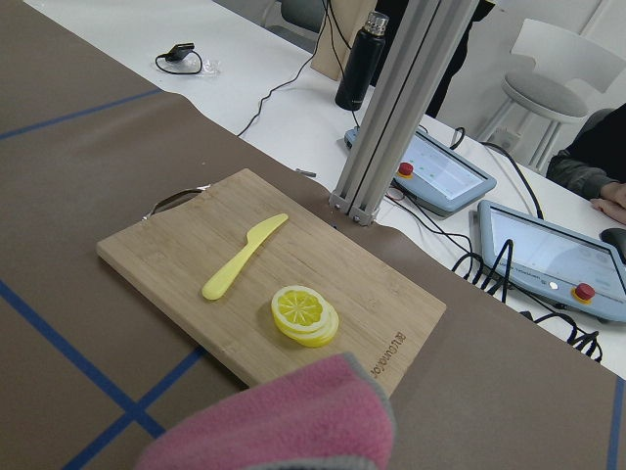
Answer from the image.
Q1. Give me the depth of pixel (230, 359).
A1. 41.7 centimetres.

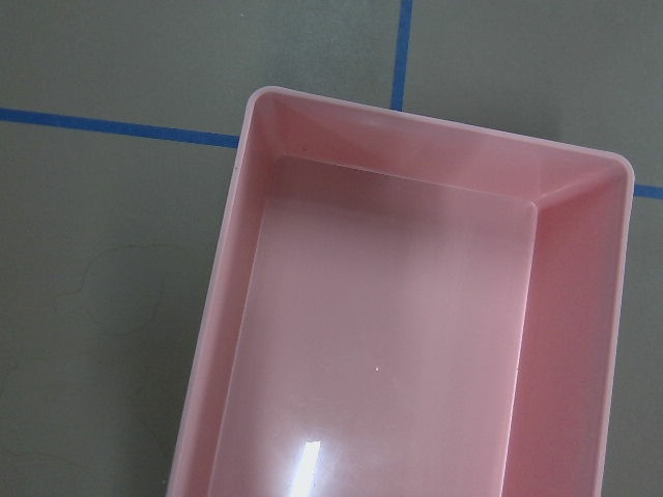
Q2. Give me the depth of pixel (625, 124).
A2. 41.2 centimetres.

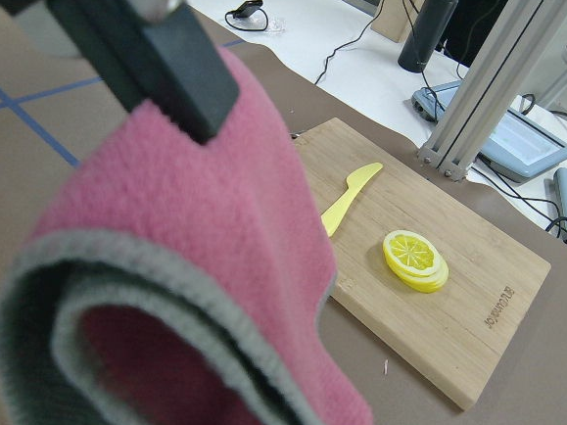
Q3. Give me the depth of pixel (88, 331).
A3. 10.0 centimetres.

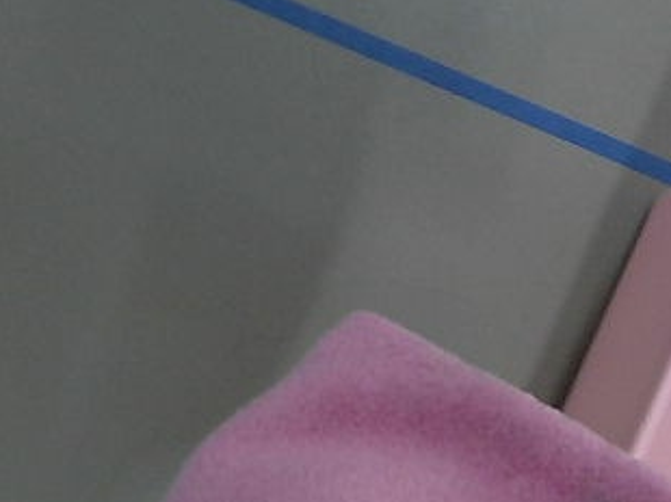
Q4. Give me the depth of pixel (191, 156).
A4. 42.8 centimetres.

